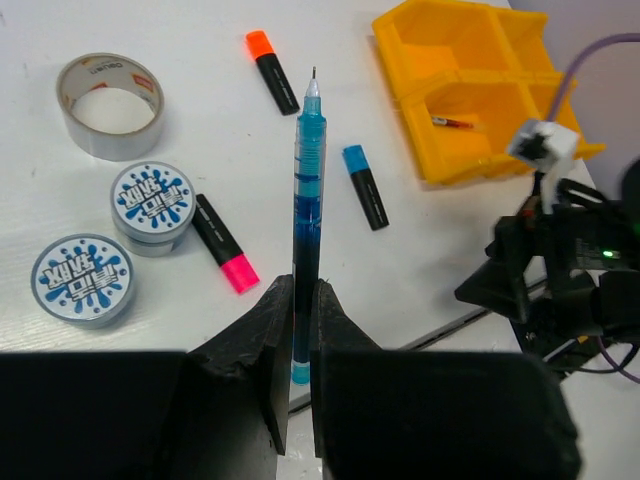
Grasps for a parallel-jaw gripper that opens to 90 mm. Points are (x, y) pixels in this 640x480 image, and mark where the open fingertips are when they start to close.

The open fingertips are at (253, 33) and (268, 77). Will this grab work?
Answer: No

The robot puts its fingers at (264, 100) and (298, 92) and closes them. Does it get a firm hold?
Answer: Yes

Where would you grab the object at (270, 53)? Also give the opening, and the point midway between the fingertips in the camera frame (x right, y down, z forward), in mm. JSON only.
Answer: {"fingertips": [[253, 78], [287, 72]], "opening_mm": 46, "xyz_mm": [-58, -199, 464]}

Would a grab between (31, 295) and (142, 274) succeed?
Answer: Yes

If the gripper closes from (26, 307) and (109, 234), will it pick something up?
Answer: Yes

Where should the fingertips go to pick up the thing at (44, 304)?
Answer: [[68, 338], [106, 233]]

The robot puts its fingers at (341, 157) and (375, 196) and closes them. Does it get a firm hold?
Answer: No

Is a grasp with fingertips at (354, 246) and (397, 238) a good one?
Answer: No

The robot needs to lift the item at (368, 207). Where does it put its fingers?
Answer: [[342, 194], [385, 190]]

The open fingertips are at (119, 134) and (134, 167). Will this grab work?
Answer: Yes

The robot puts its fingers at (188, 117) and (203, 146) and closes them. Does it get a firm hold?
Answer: No

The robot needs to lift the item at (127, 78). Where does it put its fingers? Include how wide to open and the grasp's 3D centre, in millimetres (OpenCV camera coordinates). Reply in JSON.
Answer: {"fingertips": [[73, 153], [172, 132]], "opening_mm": 89, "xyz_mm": [-182, -95, 365]}

